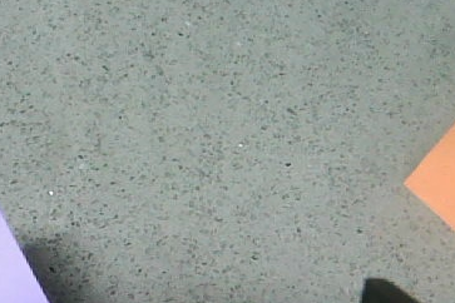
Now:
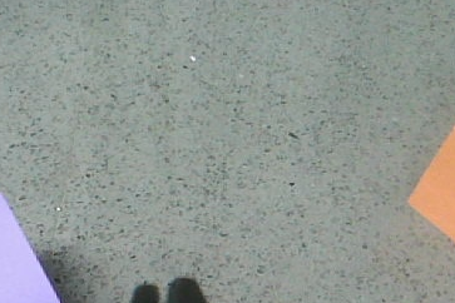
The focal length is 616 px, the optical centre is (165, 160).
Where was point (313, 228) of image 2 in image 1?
[309, 212]
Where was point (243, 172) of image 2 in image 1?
[239, 151]
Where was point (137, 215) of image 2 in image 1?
[131, 200]
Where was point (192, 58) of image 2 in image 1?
[187, 23]
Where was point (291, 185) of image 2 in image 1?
[287, 166]
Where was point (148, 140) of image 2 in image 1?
[142, 117]
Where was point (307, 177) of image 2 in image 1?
[304, 157]
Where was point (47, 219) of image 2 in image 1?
[40, 205]
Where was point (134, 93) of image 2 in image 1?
[127, 64]
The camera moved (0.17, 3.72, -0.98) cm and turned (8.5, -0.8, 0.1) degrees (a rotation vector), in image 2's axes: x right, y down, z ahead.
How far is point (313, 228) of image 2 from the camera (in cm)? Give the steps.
Match in image 1: (309, 212)
Lens distortion: small
With the camera's turn undone = (309, 212) rotated by (-8.5, 0.8, -0.1) degrees = (322, 306)
Parallax in y = 306 - 228 = 78 px
Pixels from centre = 306 - 160 = 146 px
Depth = (focal length · move down - pixels from centre · move ahead) / parallax = (616 · 3.72 - 146 · (-0.98)) / 78 = (2291.52 - (-143.08)) / 78 = 2434.6 / 78 = 31.2 cm
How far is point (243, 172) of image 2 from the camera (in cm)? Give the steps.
Match in image 1: (239, 151)
Lens distortion: small
With the camera's turn undone = (239, 151) rotated by (-8.5, 0.8, -0.1) degrees = (249, 243)
Parallax in y = 243 - 172 = 71 px
Pixels from centre = 243 - 160 = 83 px
Depth = (focal length · move down - pixels from centre · move ahead) / parallax = (616 · 3.72 - 83 · (-0.98)) / 71 = (2291.52 - (-81.34)) / 71 = 2372.86 / 71 = 33.4 cm
